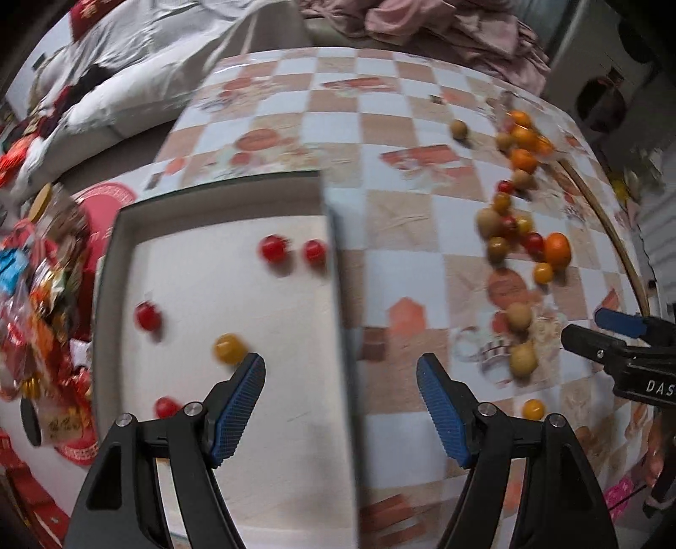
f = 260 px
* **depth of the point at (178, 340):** 18cm.
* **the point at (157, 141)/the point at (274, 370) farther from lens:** The point at (157, 141).
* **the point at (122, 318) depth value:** 18cm.
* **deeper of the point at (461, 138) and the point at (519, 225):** The point at (461, 138).
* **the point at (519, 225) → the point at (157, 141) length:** 156cm.
